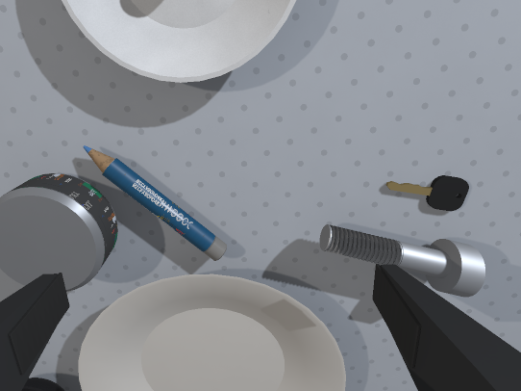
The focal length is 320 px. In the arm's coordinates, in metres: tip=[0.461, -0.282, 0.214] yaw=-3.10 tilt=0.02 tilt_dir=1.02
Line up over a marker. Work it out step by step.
Marker: at (158, 204)
Going straight down, the gripper lands at: (229, 162)
Error right in the picture ~ -0.053 m
Error up in the picture ~ -0.025 m
Picture right, in the arm's axes = (cos(yaw), sin(yaw)) = (cos(-3.10), sin(-3.10)) = (-0.999, -0.042)
Picture up, in the arm's axes = (-sin(yaw), cos(yaw)) = (0.042, -0.999)
Move = error right * picture right + error up * picture up = -0.053 * (-0.999, -0.042) + (-0.025) * (0.042, -0.999) = (0.052, 0.027) m
Target = tip + move = (0.461, -0.282) + (0.052, 0.027) = (0.513, -0.255) m
Length of the move = sqrt(0.052**2 + 0.027**2) = 0.059 m
Lined up before moving (within 0.02 m)? 0.059 >= 0.02, so no
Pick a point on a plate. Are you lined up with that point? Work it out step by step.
Plate: at (185, 8)
Going straight down, the gripper lands at: (229, 162)
Error right in the picture ~ -0.023 m
Error up in the picture ~ 0.104 m
Picture right, in the arm's axes = (cos(yaw), sin(yaw)) = (cos(-3.10), sin(-3.10)) = (-0.999, -0.042)
Picture up, in the arm's axes = (-sin(yaw), cos(yaw)) = (0.042, -0.999)
Move = error right * picture right + error up * picture up = -0.023 * (-0.999, -0.042) + 0.104 * (0.042, -0.999) = (0.027, -0.103) m
Target = tip + move = (0.461, -0.282) + (0.027, -0.103) = (0.488, -0.385) m
Length of the move = sqrt(0.027**2 + (-0.103)**2) = 0.106 m
Lined up (within 0.02 m)? 0.106 >= 0.02, so no
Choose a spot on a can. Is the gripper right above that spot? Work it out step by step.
Can: at (51, 230)
Going straight down, the gripper lands at: (229, 162)
Error right in the picture ~ -0.122 m
Error up in the picture ~ -0.032 m
Picture right, in the arm's axes = (cos(yaw), sin(yaw)) = (cos(-3.10), sin(-3.10)) = (-0.999, -0.042)
Picture up, in the arm's axes = (-sin(yaw), cos(yaw)) = (0.042, -0.999)
Move = error right * picture right + error up * picture up = -0.122 * (-0.999, -0.042) + (-0.032) * (0.042, -0.999) = (0.121, 0.037) m
Target = tip + move = (0.461, -0.282) + (0.121, 0.037) = (0.582, -0.245) m
Length of the move = sqrt(0.121**2 + 0.037**2) = 0.127 m
Lined up (within 0.02 m)? 0.127 >= 0.02, so no
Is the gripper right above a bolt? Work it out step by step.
Bolt: at (443, 264)
Going straight down, the gripper lands at: (229, 162)
Error right in the picture ~ 0.148 m
Error up in the picture ~ -0.072 m
Picture right, in the arm's axes = (cos(yaw), sin(yaw)) = (cos(-3.10), sin(-3.10)) = (-0.999, -0.042)
Picture up, in the arm's axes = (-sin(yaw), cos(yaw)) = (0.042, -0.999)
Move = error right * picture right + error up * picture up = 0.148 * (-0.999, -0.042) + (-0.072) * (0.042, -0.999) = (-0.151, 0.066) m
Target = tip + move = (0.461, -0.282) + (-0.151, 0.066) = (0.310, -0.216) m
Length of the move = sqrt((-0.151)**2 + 0.066**2) = 0.165 m
Lined up (within 0.02 m)? 0.165 >= 0.02, so no
